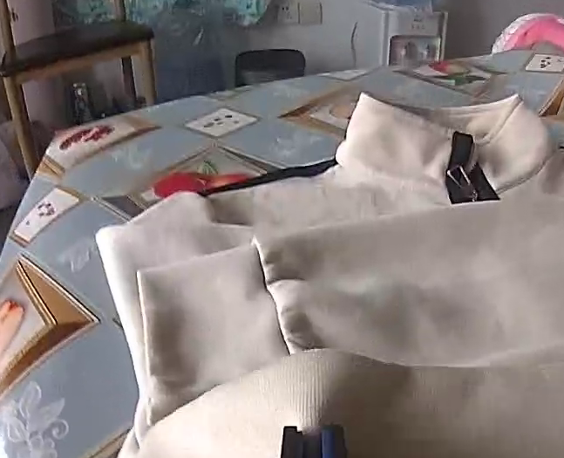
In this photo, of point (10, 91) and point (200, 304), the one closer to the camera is point (200, 304).
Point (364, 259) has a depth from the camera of 0.312 m.
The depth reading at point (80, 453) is 0.221 m.
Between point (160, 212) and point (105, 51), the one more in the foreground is point (160, 212).
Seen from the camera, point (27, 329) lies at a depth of 0.300 m.
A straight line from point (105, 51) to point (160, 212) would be 1.071 m long.
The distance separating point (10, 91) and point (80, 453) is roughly 1.219 m.
